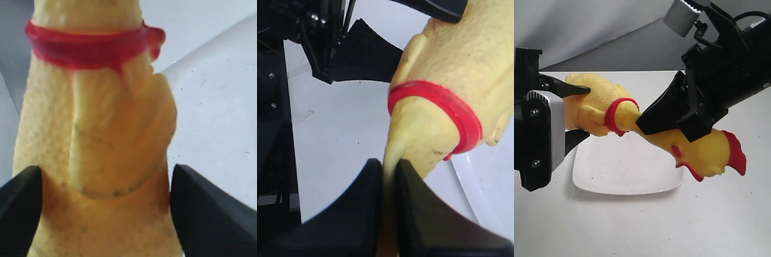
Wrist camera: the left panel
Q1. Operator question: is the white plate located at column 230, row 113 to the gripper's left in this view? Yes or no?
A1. no

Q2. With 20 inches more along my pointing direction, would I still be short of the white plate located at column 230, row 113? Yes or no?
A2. no

